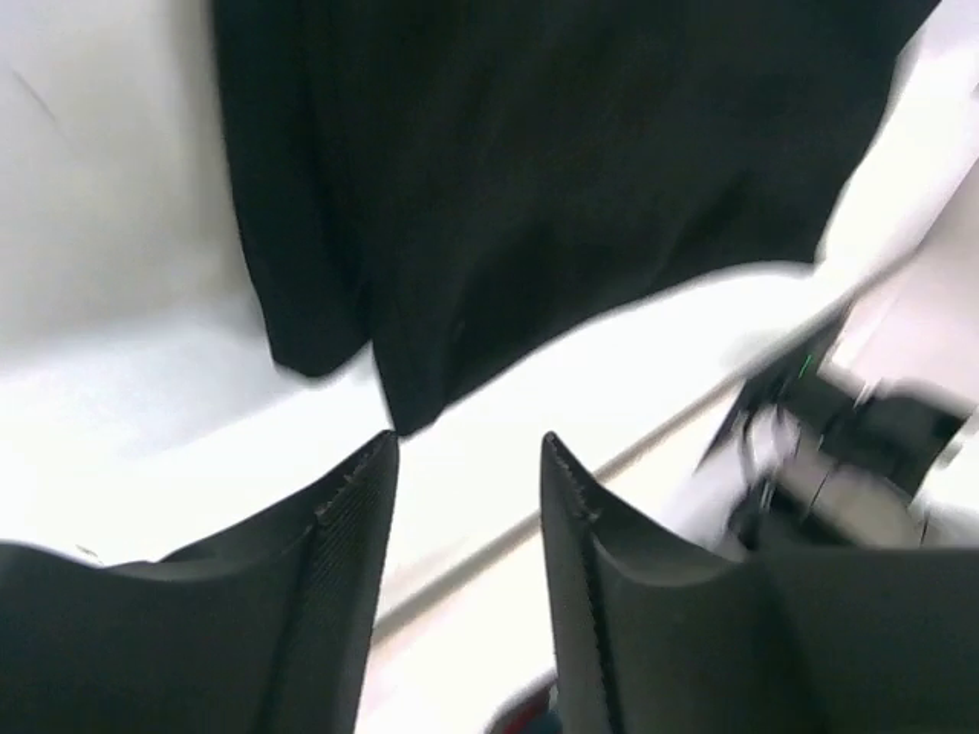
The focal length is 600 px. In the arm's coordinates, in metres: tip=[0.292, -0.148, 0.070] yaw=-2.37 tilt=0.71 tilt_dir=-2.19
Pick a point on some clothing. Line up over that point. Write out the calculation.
Clothing: at (539, 164)
Spot straight below the gripper: (390, 366)
Error right in the picture ≈ 0.063 m
Error up in the picture ≈ 0.036 m
Picture right, in the arm's axes = (cos(yaw), sin(yaw)) = (cos(-2.37), sin(-2.37)) = (-0.717, -0.697)
Picture up, in the arm's axes = (-sin(yaw), cos(yaw)) = (0.697, -0.717)
Move = error right × picture right + error up × picture up = 0.063 × (-0.717, -0.697) + 0.036 × (0.697, -0.717) = (-0.020, -0.070) m
Goal = tip + move = (0.292, -0.148) + (-0.020, -0.070) = (0.272, -0.218) m
Distance to move = √((-0.020)² + (-0.070)²) = 0.073 m
Lined up before the move (within 0.02 m)? 0.073 ≥ 0.02, so no
